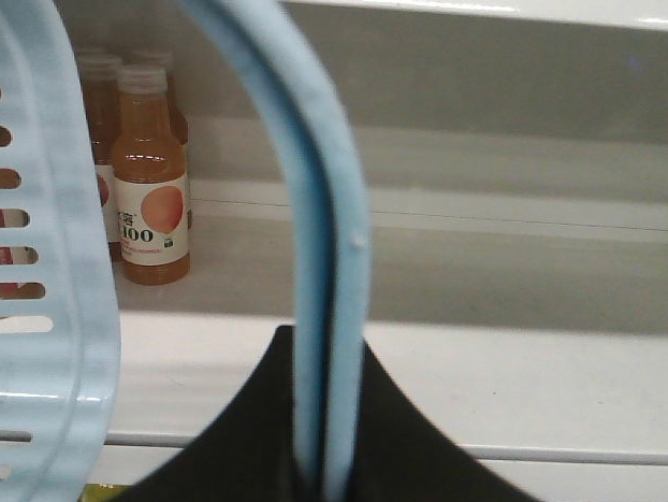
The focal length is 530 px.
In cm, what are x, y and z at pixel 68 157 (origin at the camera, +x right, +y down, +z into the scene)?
(-11.4, -4.0, 22.3)

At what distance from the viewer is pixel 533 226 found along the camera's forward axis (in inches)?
26.08

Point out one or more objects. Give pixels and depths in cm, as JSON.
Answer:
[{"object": "light blue slotted basket", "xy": [40, 313], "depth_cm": 22.6}]

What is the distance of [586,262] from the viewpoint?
1.982 feet

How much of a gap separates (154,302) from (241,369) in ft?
0.386

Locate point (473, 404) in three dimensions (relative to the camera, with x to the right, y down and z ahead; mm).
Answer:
(101, 112, 398)

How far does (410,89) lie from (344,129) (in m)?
0.544

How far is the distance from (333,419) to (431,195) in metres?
0.593

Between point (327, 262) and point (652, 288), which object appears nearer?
point (327, 262)

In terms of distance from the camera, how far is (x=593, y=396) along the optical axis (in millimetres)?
420

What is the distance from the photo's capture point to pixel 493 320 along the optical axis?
494 millimetres

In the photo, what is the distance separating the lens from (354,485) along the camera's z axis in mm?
79

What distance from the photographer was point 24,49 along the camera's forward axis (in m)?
0.203

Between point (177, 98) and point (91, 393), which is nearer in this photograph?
point (91, 393)

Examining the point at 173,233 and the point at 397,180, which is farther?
the point at 397,180

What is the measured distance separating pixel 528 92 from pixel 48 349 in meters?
0.543

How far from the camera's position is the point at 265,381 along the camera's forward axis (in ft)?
0.304

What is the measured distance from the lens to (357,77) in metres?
0.566
